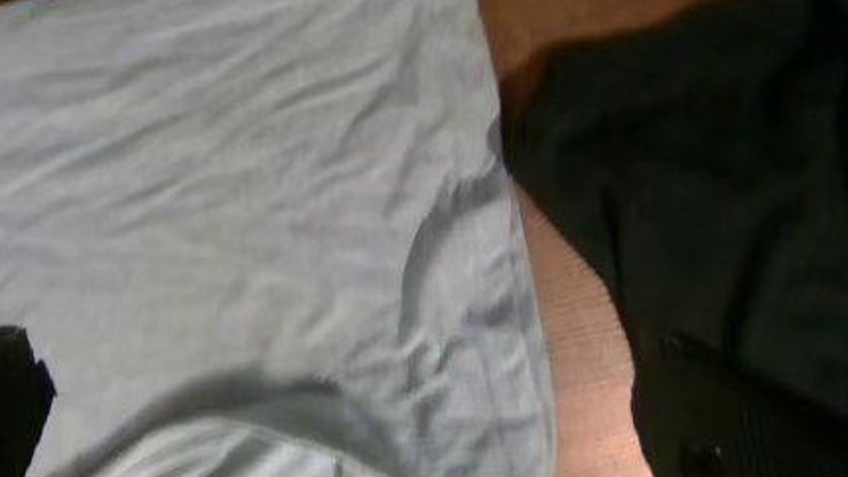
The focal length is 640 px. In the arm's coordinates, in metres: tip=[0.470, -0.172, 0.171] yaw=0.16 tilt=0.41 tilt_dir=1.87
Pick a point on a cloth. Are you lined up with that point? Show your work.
Cloth: pixel (160, 166)
Spot straight below the gripper: (363, 258)
Error right in the picture ≈ -0.087 m
Error up in the picture ≈ 0.038 m
Picture right, in the arm's axes = (cos(yaw), sin(yaw)) = (cos(0.16), sin(0.16)) = (0.987, 0.159)
Picture up, in the arm's axes = (-sin(yaw), cos(yaw)) = (-0.159, 0.987)
Move = error right × picture right + error up × picture up = -0.087 × (0.987, 0.159) + 0.038 × (-0.159, 0.987) = (-0.092, 0.024) m
Target = tip + move = (0.470, -0.172) + (-0.092, 0.024) = (0.378, -0.148) m
Distance to move = √((-0.092)² + 0.024²) = 0.095 m
Lined up (within 0.02 m)? 0.095 ≥ 0.02, so no
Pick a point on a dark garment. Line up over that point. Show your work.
Dark garment: pixel (740, 148)
Spot straight below the gripper: (363, 258)
Error right in the picture ≈ 0.148 m
Error up in the picture ≈ 0.048 m
Picture right, in the arm's axes = (cos(yaw), sin(yaw)) = (cos(0.16), sin(0.16)) = (0.987, 0.159)
Picture up, in the arm's axes = (-sin(yaw), cos(yaw)) = (-0.159, 0.987)
Move = error right × picture right + error up × picture up = 0.148 × (0.987, 0.159) + 0.048 × (-0.159, 0.987) = (0.138, 0.071) m
Target = tip + move = (0.470, -0.172) + (0.138, 0.071) = (0.608, -0.101) m
Distance to move = √(0.138² + 0.071²) = 0.155 m
Lined up before the move (within 0.02 m)? 0.155 ≥ 0.02, so no
